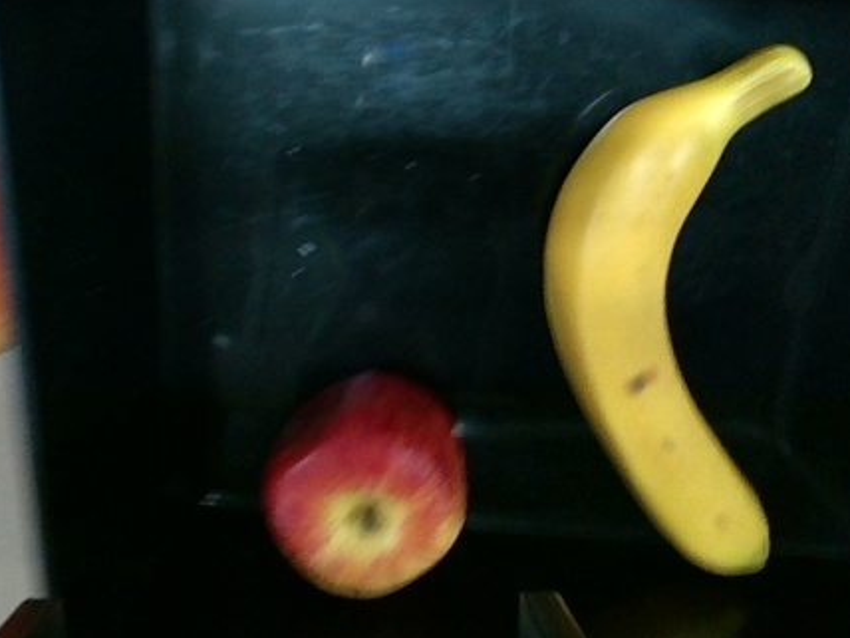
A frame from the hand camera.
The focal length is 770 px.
If the image were mirrored left-to-right, which side would the apple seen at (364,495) be on relative to the banana, left or right?
[A] left [B] right
Answer: [B]
Which way would a fan aimed from the apple at the banana push the air, left or right as seen by the camera?
[A] left [B] right
Answer: [B]
If you convert top-origin pixel y to y-up coordinates using y' = height - y, which has the smaller y', the apple or the banana?
[A] the apple [B] the banana
Answer: [A]
